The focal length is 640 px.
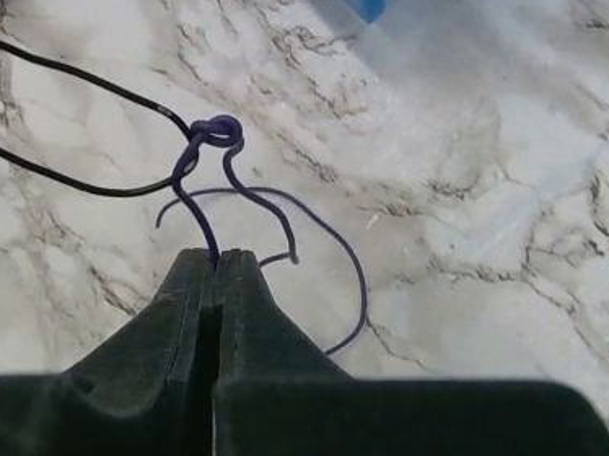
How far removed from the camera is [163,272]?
0.881 ft

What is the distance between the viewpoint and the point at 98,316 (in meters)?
0.272

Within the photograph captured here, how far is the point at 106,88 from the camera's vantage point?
0.931ft

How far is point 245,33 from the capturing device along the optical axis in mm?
275

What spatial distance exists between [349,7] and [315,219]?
0.091 m

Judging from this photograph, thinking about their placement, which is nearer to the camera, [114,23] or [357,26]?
[357,26]

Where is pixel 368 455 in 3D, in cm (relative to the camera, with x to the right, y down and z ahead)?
(0.3, 1.1, 3.2)

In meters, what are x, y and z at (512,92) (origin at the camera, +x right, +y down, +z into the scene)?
(0.080, -0.053, 0.251)

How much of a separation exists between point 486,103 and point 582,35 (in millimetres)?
44

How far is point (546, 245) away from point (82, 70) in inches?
8.38

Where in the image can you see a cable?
(214,132)

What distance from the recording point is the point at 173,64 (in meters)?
0.280

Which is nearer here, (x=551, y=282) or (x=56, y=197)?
(x=551, y=282)

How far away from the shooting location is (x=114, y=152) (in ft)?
0.918

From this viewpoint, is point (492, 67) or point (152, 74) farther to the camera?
point (152, 74)

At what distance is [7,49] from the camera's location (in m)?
0.297

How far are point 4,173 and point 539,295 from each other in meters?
0.237

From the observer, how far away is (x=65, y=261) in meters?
0.278
